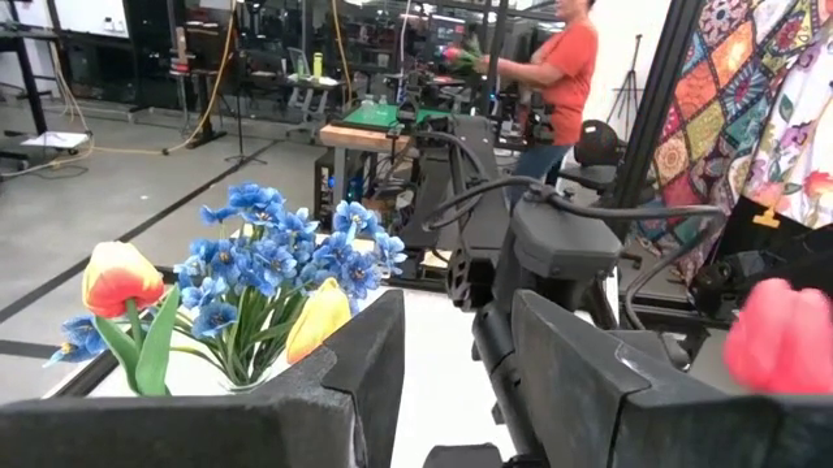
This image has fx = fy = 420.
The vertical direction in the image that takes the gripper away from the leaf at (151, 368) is up.
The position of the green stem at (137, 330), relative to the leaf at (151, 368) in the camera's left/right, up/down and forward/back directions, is 1 centimetre to the left, 2 centimetres up and 0 centimetres back.
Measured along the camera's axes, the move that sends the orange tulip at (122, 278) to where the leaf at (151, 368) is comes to 1 centimetre to the right, 5 centimetres down and 1 centimetre forward.
